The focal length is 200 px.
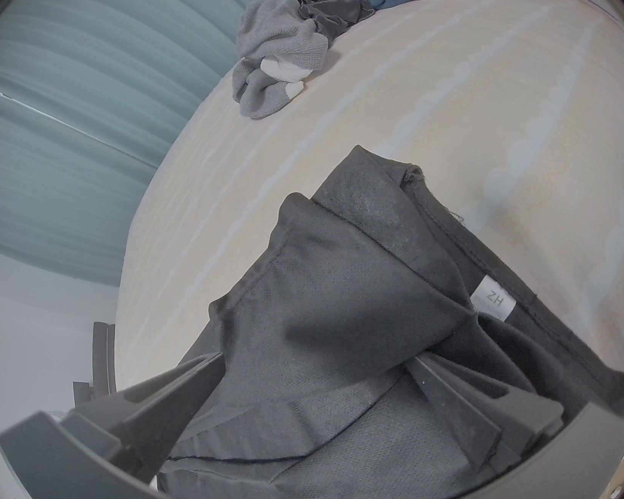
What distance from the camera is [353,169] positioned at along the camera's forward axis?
0.389 ft

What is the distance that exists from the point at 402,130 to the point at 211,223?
9.30 inches

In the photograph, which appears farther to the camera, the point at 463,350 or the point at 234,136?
the point at 234,136

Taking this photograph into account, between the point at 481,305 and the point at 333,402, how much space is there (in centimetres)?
9.3

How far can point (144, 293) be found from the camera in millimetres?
392

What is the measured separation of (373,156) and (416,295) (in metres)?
0.09

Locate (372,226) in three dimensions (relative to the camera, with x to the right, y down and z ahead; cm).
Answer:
(3.3, -1.3, 10.4)

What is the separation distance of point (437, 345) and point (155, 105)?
1643 millimetres

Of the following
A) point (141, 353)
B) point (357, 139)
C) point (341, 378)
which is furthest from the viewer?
point (141, 353)

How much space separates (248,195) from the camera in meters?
0.21

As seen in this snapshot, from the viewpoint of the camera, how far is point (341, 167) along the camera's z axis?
0.12 meters

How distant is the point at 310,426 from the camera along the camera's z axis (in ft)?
0.32

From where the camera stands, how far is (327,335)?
107 mm

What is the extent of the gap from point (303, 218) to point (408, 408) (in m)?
0.13

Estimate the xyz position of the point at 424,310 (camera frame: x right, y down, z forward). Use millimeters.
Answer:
(52, 28, 82)

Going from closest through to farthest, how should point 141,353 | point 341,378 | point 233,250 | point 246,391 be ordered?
point 341,378 < point 246,391 < point 233,250 < point 141,353

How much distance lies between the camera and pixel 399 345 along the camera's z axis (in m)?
0.08

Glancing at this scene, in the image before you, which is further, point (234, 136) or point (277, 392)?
point (234, 136)

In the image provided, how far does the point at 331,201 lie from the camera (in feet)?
0.41

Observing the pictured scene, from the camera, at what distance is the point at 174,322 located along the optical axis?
0.24 meters

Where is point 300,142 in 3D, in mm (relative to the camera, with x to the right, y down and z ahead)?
(-12, -108, 185)

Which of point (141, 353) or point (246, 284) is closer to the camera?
point (246, 284)

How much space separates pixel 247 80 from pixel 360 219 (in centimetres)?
35.0
